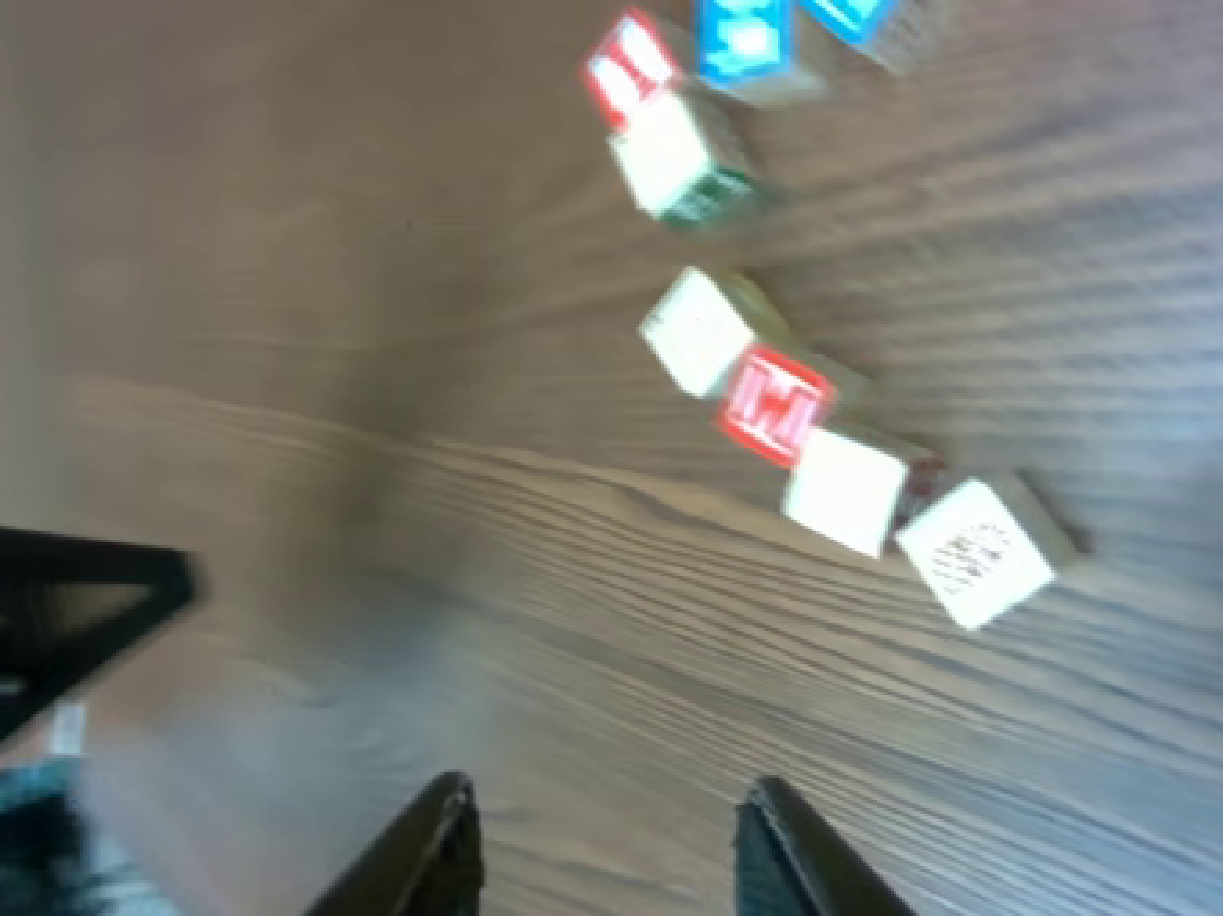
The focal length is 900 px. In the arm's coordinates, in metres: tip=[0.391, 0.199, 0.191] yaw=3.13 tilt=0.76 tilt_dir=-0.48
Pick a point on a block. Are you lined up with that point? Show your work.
Block: at (989, 552)
Where the gripper would land if it went straight down: (1049, 581)
Gap right in the picture ≈ -0.015 m
Gap up in the picture ≈ 0.006 m
Picture right, in the arm's axes = (cos(yaw), sin(yaw)) = (cos(3.13), sin(3.13)) = (-1.000, 0.012)
Picture up, in the arm's axes = (-sin(yaw), cos(yaw)) = (-0.012, -1.000)
Move = gap right × picture right + gap up × picture up = -0.015 × (-1.000, 0.012) + 0.006 × (-0.012, -1.000) = (0.015, -0.006) m
Target = tip + move = (0.391, 0.199) + (0.015, -0.006) = (0.406, 0.193) m
Length of the move = √(0.015² + (-0.006)²) = 0.016 m
Lined up (within 0.02 m)? 0.016 < 0.02, so yes
